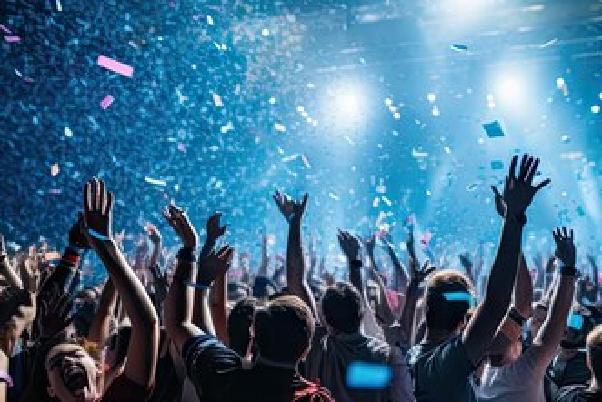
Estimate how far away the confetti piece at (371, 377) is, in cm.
275.0
